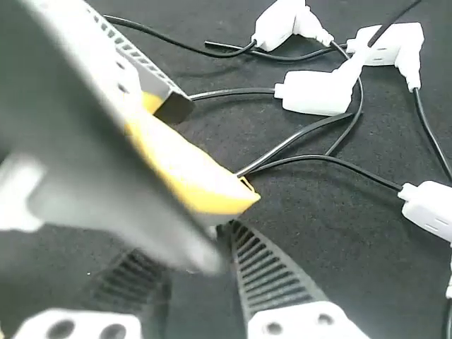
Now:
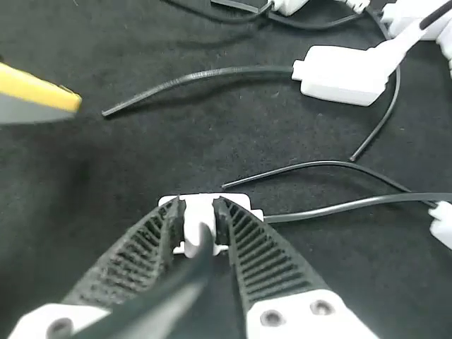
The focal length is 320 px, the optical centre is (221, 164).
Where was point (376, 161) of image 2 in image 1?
[350, 160]
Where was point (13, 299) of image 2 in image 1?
[36, 285]
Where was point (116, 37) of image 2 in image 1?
hidden
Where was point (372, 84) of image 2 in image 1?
[338, 98]
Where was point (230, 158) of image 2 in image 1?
[225, 162]
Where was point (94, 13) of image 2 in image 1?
hidden
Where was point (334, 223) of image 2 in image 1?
[318, 211]
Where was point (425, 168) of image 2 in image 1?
[394, 164]
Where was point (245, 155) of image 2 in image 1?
[238, 158]
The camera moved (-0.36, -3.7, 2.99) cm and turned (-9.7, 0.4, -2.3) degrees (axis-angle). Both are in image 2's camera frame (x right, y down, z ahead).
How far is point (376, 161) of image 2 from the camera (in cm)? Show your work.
Match in image 1: (350, 160)
Lens distortion: small
With the camera's turn undone = (350, 160) rotated by (9.7, -0.4, 2.3) degrees = (351, 111)
Parallax in y = 111 - 161 = -50 px
Pixels from centre = 111 - 164 = -53 px
Depth = (focal length * move down - pixels from centre * move ahead) / parallax = (320 * (-3.7) - (-53) * 2.99) / (-50) = (-1184 - (-158.47)) / (-50) = -1025.53 / (-50) = 20.5 cm
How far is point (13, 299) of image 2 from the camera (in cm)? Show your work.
Match in image 1: (36, 285)
Lens distortion: small
With the camera's turn undone = (36, 285) rotated by (9.7, -0.4, 2.3) degrees = (38, 220)
Parallax in y = 220 - 299 = -79 px
Pixels from centre = 220 - 164 = 56 px
Depth = (focal length * move down - pixels from centre * move ahead) / parallax = (320 * (-3.7) - 56 * 2.99) / (-79) = (-1184 - 167.44) / (-79) = -1351.44 / (-79) = 17.1 cm
